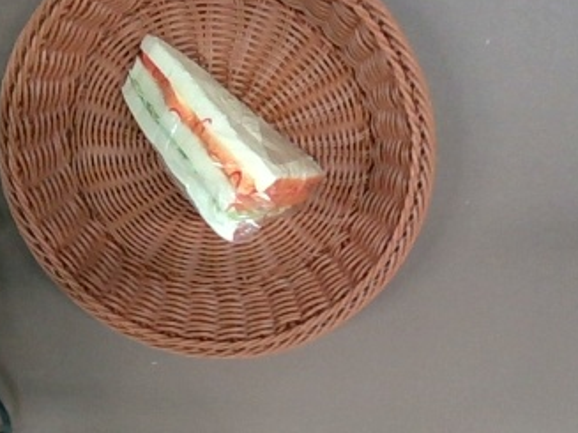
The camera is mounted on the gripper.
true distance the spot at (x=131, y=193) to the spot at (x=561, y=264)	332 mm
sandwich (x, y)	(x=216, y=140)
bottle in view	Nope
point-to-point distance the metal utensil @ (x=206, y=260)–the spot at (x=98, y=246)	Metal utensil not found
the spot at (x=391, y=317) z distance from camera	553 mm
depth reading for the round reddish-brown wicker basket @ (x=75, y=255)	487 mm
